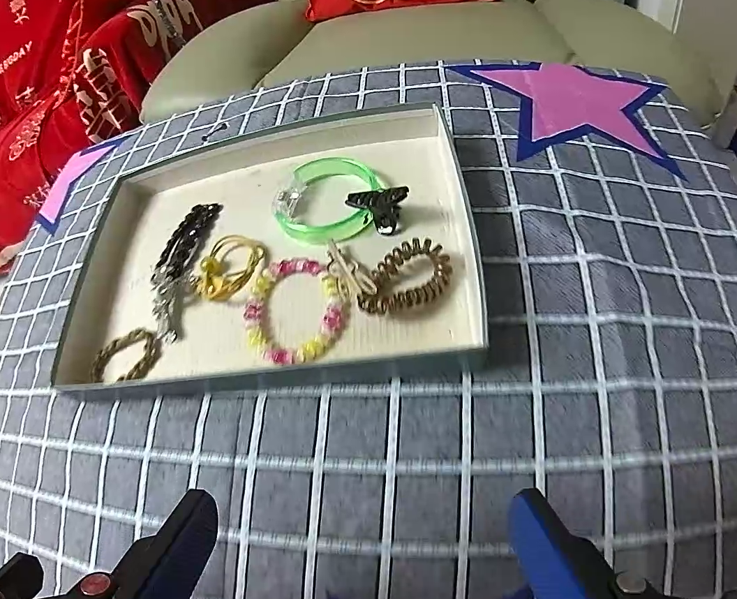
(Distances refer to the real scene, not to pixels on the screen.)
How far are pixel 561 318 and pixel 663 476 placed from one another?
112 millimetres

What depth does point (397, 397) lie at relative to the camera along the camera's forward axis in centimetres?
23.2

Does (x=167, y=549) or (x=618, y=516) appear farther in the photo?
(x=618, y=516)

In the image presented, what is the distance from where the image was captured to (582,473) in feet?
0.634

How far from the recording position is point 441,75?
1.300 feet

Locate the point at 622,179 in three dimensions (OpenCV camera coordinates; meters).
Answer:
(0.201, -0.106, 0.294)

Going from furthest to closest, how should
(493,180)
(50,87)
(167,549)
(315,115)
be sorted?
(50,87) > (315,115) > (493,180) > (167,549)

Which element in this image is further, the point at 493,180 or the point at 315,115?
the point at 315,115

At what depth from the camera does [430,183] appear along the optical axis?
1.023ft

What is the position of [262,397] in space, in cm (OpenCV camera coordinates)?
(-6.3, 5.7, 24.6)

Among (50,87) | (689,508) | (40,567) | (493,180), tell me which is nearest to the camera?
(40,567)

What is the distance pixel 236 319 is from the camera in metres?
0.276

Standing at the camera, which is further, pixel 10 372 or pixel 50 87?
pixel 50 87

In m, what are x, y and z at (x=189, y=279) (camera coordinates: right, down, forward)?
(-0.131, -0.018, 0.298)

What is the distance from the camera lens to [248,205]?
331 mm

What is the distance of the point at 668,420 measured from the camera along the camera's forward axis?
19.7 centimetres

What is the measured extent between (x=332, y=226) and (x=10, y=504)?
351mm

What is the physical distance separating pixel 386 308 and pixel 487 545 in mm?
145

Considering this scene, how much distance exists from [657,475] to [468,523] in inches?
4.42

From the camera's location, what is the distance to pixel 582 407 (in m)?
0.212

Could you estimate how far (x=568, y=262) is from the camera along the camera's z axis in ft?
0.853

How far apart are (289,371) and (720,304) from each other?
29.2 cm

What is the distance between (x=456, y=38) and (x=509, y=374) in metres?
0.641
